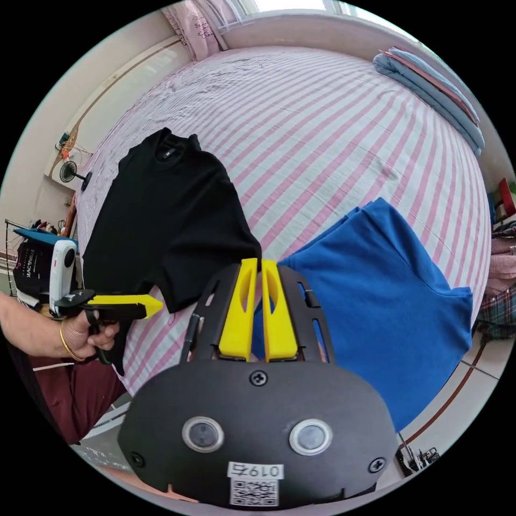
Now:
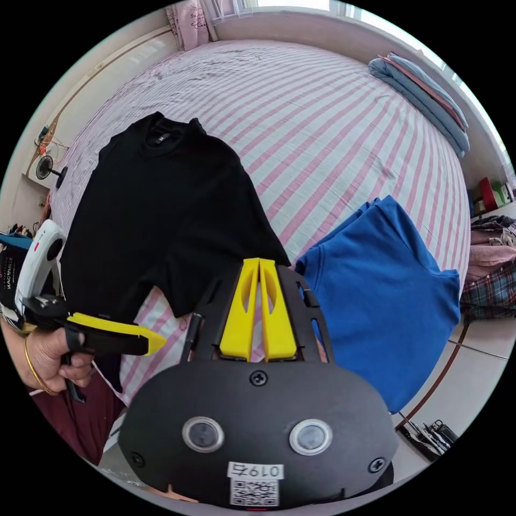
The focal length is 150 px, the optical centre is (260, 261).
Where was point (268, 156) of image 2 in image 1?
[255, 166]
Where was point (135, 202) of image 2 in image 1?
[143, 212]
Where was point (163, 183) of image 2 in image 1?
[166, 196]
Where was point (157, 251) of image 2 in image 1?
[158, 255]
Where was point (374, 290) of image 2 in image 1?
[354, 309]
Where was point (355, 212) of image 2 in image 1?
[340, 219]
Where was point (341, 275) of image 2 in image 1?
[314, 289]
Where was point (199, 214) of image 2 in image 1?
[190, 224]
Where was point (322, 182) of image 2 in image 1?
[306, 188]
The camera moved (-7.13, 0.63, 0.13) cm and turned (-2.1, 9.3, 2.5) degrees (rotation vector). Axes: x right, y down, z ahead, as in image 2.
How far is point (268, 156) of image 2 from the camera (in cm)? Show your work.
Same point in image 1: (255, 166)
Lens distortion: too large to triangulate
Depth ≈ 23.2 cm
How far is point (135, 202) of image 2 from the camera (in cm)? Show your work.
Same point in image 1: (143, 212)
Lens distortion: too large to triangulate
Depth ≈ 23.2 cm
